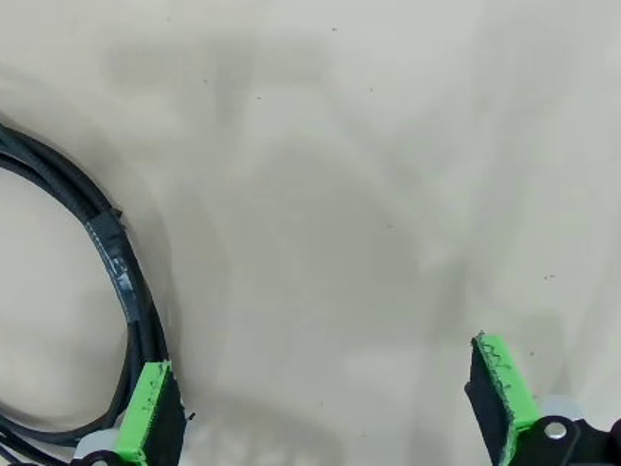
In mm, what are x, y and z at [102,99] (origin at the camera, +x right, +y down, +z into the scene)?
(-77, -49, 184)

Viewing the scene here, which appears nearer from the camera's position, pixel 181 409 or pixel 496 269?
pixel 181 409

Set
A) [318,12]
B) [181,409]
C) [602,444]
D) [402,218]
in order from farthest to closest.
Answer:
[402,218] → [318,12] → [181,409] → [602,444]

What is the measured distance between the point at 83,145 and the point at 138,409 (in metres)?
0.11

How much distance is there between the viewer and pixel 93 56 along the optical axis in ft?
0.58

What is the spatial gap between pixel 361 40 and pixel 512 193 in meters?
0.08

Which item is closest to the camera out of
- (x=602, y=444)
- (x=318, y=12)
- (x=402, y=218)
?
(x=602, y=444)

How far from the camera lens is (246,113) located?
187 mm

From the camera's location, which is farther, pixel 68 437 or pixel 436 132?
pixel 68 437

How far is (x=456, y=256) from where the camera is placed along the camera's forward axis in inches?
8.20

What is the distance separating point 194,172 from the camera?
194 mm

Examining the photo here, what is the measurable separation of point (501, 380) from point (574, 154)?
12.3 centimetres

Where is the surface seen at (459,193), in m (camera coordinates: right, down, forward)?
(0.057, -0.015, 0.199)

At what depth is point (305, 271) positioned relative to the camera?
0.683 feet

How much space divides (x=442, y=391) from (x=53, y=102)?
204mm

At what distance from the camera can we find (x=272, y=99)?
186mm

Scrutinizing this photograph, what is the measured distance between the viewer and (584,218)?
20.5 centimetres

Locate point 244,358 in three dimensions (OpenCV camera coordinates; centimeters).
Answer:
(-2.8, 5.3, 22.1)

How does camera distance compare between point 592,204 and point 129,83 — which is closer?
point 129,83

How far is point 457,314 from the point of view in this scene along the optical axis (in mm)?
217

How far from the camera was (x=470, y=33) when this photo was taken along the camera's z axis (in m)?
0.18

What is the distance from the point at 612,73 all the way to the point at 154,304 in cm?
20.9

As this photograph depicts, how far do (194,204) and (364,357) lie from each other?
0.10m
